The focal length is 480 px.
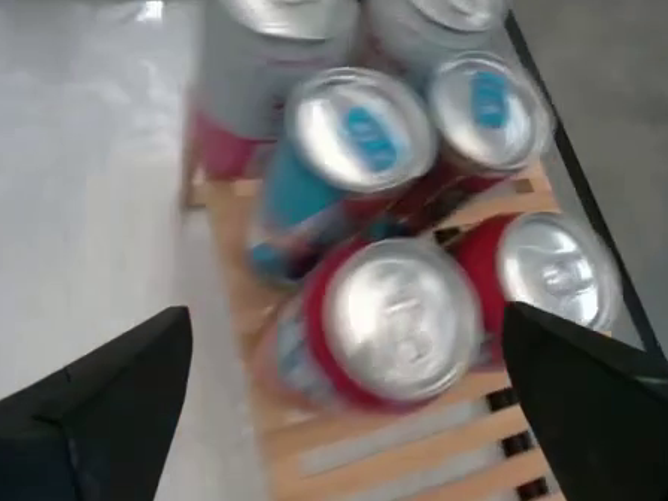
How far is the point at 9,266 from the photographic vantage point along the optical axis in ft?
1.258

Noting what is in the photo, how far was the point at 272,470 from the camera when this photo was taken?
249mm

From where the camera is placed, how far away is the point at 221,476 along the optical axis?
0.387m

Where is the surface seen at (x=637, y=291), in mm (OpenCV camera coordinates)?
(1018, 138, 1686)

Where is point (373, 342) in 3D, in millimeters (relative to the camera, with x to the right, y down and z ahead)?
(13, 30, 159)

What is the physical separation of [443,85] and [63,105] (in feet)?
1.318

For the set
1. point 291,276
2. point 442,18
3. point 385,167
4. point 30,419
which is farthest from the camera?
point 291,276

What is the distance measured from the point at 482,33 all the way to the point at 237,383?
12.78 inches

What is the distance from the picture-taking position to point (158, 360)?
0.084 meters

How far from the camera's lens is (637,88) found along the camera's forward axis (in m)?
2.073

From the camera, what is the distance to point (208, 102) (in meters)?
0.225

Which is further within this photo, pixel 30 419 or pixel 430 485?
pixel 430 485

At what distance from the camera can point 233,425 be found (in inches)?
15.84

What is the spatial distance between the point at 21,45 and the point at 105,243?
0.221 m

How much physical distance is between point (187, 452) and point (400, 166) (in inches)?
12.75

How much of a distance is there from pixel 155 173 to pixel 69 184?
77 millimetres

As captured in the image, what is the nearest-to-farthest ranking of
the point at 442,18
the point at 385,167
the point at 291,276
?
the point at 385,167 → the point at 442,18 → the point at 291,276

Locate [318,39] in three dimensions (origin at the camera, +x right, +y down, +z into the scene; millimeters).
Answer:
(-6, -82, 188)

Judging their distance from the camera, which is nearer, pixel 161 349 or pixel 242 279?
pixel 161 349

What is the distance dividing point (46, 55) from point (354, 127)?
1.415ft

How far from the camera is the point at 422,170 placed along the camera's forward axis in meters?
0.169

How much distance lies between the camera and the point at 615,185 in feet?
5.992

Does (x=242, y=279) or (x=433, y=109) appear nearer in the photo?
(x=433, y=109)
